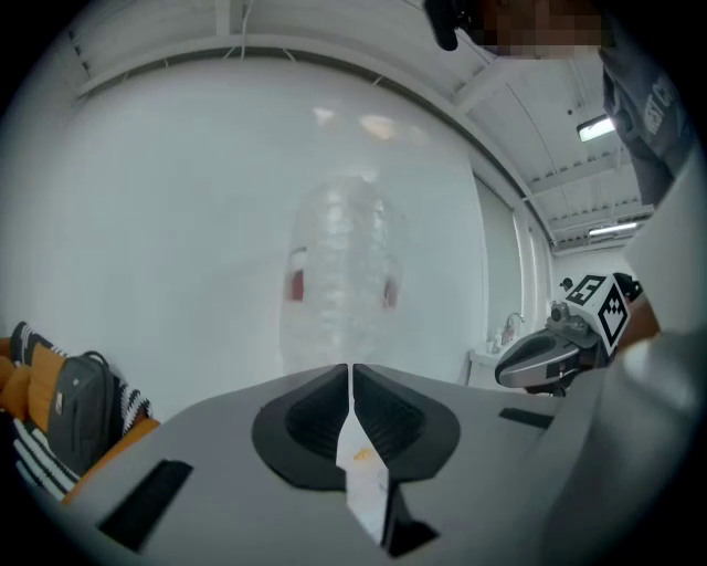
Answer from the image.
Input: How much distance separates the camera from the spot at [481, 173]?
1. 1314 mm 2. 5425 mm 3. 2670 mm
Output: 1.
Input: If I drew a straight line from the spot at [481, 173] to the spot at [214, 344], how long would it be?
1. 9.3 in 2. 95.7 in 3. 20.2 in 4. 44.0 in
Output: 2.
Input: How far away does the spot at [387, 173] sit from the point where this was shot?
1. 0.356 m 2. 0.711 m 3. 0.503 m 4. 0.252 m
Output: 2.
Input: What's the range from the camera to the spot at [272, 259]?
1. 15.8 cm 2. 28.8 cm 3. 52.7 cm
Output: 3.
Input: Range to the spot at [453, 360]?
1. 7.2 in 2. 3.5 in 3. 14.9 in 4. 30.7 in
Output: 4.
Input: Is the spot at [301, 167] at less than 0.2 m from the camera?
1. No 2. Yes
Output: 1.
